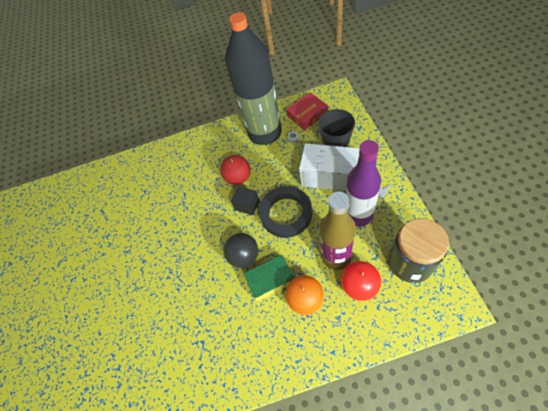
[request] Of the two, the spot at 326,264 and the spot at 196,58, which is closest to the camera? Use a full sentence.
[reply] Of the two, the spot at 326,264 and the spot at 196,58, the one nearest the camera is the spot at 326,264.
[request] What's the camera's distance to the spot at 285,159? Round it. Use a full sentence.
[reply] From where the picture was taken, the spot at 285,159 is about 3 feet away.
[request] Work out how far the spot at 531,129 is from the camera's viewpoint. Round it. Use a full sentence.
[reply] Along the camera's viewing axis, the spot at 531,129 is 5 feet out.
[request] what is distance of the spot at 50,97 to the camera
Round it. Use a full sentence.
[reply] The camera sees the spot at 50,97 at a depth of 7 feet.
